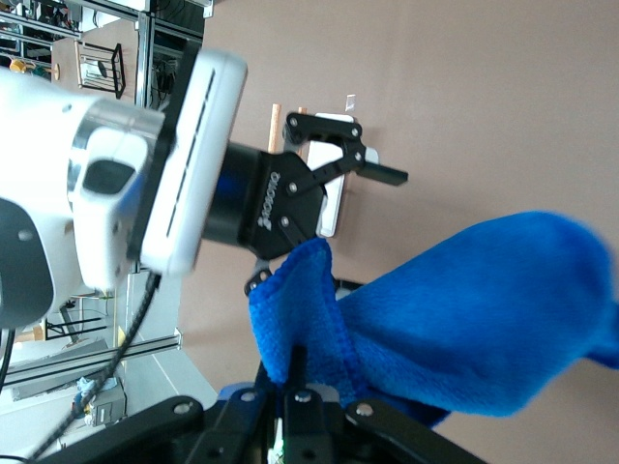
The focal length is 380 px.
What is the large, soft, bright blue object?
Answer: A cloth, likely a towel
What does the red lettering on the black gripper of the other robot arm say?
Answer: The lettering on the black gripper is white or light grey, not red, and it reads ROBOTIQ.
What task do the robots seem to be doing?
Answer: Two robot grippers seem to be handling a piece of fabric together, perhaps to fold it or pass it over.
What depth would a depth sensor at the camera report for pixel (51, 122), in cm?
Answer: 18.4
